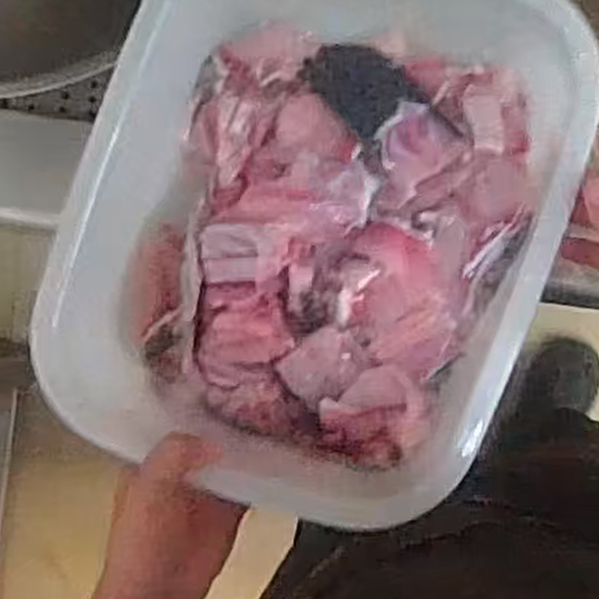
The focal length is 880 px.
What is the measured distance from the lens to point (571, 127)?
49.8 cm

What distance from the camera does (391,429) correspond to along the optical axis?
0.547 meters

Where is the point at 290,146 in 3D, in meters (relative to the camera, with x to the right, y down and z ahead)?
(-0.006, -0.097, 0.562)

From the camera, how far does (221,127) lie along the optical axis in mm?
581

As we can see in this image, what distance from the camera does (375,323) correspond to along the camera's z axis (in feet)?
1.818

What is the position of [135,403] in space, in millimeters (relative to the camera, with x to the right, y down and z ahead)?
(-99, 63, 541)

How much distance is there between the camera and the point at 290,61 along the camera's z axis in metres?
0.589

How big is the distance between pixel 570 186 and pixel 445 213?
0.083 metres

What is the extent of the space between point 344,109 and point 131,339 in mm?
204

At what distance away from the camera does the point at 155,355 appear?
0.593 metres

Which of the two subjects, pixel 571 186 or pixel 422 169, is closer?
pixel 571 186

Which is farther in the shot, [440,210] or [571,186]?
[440,210]

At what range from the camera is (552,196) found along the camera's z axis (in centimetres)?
49.6

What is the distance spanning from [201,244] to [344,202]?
93 millimetres

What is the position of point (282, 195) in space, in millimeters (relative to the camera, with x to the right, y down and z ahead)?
(-10, -65, 555)

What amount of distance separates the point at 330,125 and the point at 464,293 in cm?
13.7

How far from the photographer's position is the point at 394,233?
530mm

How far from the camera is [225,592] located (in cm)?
52.9

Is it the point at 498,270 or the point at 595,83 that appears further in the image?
the point at 498,270

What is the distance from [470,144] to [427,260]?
0.266 ft

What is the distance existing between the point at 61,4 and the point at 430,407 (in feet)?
1.465
